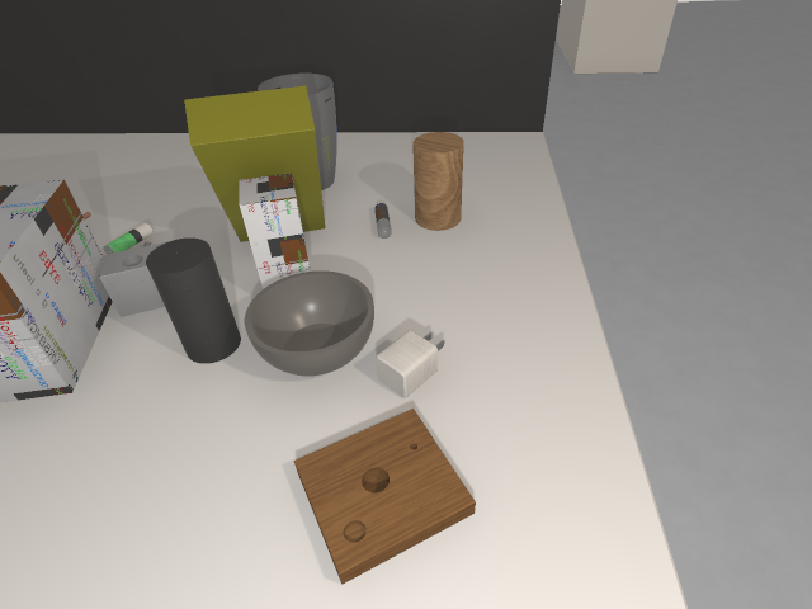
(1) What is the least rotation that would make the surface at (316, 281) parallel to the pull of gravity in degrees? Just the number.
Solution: 6
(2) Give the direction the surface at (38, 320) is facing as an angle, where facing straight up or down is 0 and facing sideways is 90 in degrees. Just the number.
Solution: 90
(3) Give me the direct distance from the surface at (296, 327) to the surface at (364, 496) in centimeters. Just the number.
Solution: 16.7
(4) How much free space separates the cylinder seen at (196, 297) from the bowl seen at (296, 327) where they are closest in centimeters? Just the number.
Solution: 1.9
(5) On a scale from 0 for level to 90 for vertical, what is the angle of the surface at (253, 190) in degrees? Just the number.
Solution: 0
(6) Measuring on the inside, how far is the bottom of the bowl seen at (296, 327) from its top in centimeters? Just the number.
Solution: 3.9
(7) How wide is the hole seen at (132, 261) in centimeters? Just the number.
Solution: 1.7
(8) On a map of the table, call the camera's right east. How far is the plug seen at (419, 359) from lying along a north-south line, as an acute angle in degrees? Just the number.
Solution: 45
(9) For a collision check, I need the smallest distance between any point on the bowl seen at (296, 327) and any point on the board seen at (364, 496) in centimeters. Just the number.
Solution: 5.2
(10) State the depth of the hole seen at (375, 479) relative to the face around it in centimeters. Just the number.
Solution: 1.2
